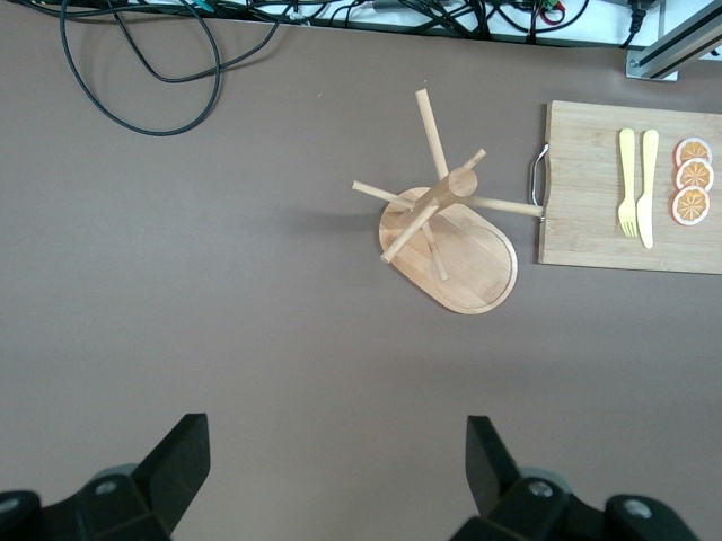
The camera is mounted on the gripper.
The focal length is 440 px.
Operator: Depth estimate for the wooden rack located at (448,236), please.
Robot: 635 millimetres.
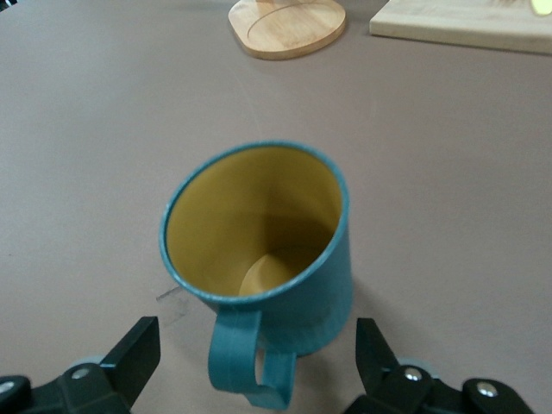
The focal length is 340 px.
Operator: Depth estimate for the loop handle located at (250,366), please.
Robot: 119 millimetres.
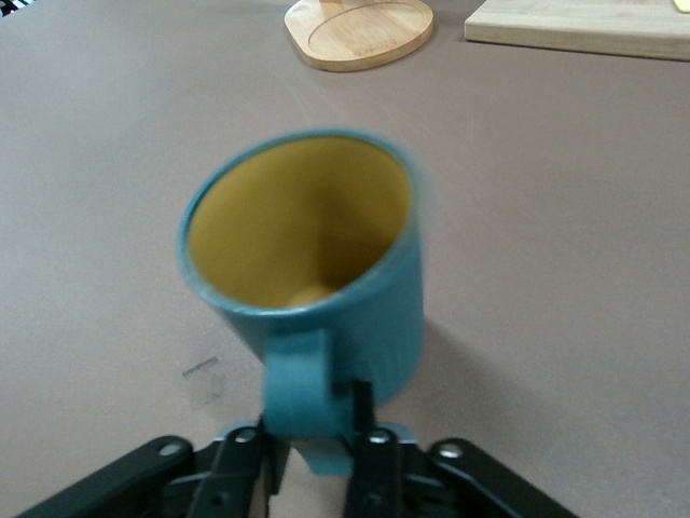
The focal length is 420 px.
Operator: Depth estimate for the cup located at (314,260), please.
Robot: 195 millimetres.
